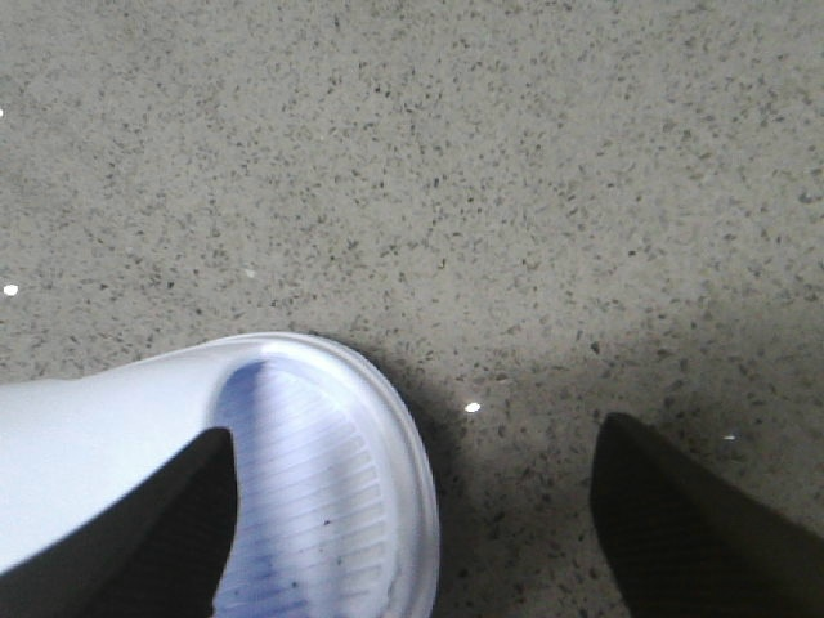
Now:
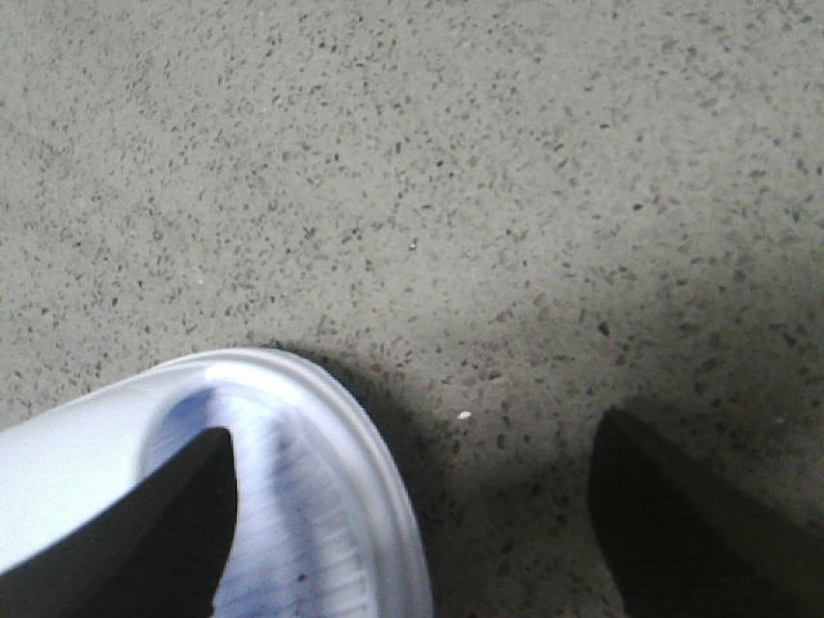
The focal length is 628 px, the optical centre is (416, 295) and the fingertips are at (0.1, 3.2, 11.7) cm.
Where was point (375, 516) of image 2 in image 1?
[400, 474]
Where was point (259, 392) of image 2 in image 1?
[308, 367]
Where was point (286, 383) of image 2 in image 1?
[332, 362]
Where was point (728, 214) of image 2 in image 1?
[703, 267]
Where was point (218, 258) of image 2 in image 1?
[269, 257]
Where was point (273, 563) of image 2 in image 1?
[301, 512]
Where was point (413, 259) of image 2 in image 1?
[441, 276]
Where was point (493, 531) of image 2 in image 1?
[488, 502]
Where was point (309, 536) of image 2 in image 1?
[338, 489]
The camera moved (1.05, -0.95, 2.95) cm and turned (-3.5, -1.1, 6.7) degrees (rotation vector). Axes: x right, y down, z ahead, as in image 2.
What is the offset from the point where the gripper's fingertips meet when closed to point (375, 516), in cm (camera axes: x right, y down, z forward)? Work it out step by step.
Match in image 1: (400, 474)
Lens distortion: small
With the camera's turn undone = (400, 474) rotated by (3.5, 1.1, -6.7) degrees = (431, 433)
Disparity in y = 433 − 516 = -83 px
Pixels from centre = 433 − 295 = 138 px
Depth = (focal length × move down − pixels from centre × move ahead) / disparity = (628 × (-0.95) − 138 × 2.95) / (-83) = (-596.6 − 407.1) / (-83) = -1003.7 / (-83) = 12.1 cm
Right of the camera = (x − centre x) × depth / focal length = (375 − 416) × 12.1 / 628 = -0.8 cm
Down from the camera = (y − centre y) × depth / focal length = (516 − 295) × 12.1 / 628 = 4.3 cm
From the fingertips = (right, down, depth) − fingertips = (-0.8, 4.3, 12.1) − (0.1, 3.2, 11.7) = (-0.9, 1.1, 0.4) cm
Is that point where the fingertips would close? maybe
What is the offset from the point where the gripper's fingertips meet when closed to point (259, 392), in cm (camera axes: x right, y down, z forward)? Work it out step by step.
Match in image 1: (308, 367)
Lens distortion: small
With the camera's turn undone = (308, 367) rotated by (3.5, 1.1, -6.7) degrees = (328, 340)
Disparity in x = 328 − 259 = 69 px
Pixels from centre = 328 − 416 = -88 px
Depth = (focal length × move right − pixels from centre × move ahead) / disparity = (628 × 1.05 − (-88) × 2.95) / 69 = (659.4 − (-259.6)) / 69 = 919 / 69 = 13.3 cm
Right of the camera = (x − centre x) × depth / focal length = (259 − 416) × 13.3 / 628 = -3.3 cm
Down from the camera = (y − centre y) × depth / focal length = (392 − 295) × 13.3 / 628 = 2.1 cm
From the fingertips = (right, down, depth) − fingertips = (-3.3, 2.1, 13.3) − (0.1, 3.2, 11.7) = (-3.4, -1.1, 1.6) cm
Is that point where the fingertips would close? no
